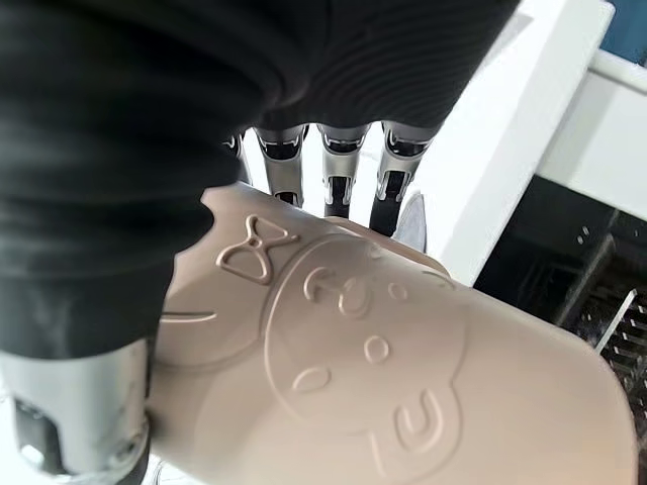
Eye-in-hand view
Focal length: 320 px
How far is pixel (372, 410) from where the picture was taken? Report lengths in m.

0.080 metres

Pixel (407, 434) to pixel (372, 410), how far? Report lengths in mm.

10 millimetres

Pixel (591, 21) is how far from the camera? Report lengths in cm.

25.8 centimetres

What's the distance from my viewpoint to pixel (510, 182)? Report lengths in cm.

28.3 centimetres

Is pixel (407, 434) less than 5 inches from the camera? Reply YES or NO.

YES

